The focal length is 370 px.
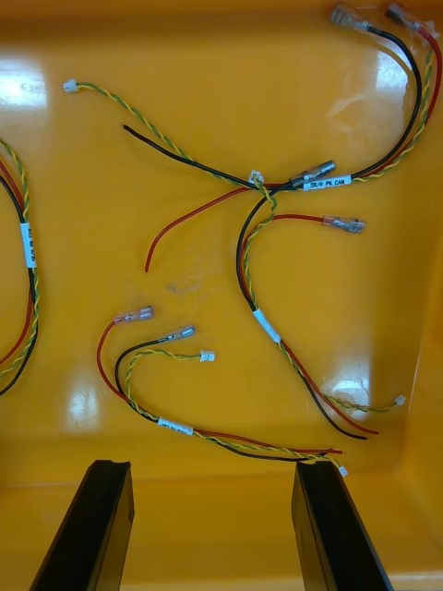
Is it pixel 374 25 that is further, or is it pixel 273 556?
pixel 273 556

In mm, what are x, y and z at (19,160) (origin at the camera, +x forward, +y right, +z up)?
(174, -93, 65)

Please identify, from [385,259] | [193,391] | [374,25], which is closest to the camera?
[374,25]

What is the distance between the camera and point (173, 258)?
193mm

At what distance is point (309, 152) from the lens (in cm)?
17.6

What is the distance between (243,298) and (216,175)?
6.7cm

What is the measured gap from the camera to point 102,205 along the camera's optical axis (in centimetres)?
18.2

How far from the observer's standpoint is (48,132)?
17.0 cm

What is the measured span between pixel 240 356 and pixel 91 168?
0.424 ft

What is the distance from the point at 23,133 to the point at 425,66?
0.19 metres

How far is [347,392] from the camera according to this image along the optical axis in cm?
22.6

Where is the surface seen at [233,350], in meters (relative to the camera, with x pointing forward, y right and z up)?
(0.213, 0.011, -0.032)

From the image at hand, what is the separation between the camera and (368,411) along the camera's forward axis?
231 millimetres

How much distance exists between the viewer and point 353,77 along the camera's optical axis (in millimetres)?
165

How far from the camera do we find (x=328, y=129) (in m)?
0.17

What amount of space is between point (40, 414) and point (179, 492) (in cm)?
10.5

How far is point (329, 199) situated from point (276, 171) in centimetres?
3.0

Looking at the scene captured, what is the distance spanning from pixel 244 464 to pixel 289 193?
0.18 metres

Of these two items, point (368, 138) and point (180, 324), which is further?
point (180, 324)

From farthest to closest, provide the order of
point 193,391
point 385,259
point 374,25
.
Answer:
point 193,391 > point 385,259 > point 374,25

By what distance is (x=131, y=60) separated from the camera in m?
0.16

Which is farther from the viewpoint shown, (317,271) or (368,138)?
(317,271)

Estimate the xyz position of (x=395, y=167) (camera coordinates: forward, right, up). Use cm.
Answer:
(17.9, 9.0, 6.3)
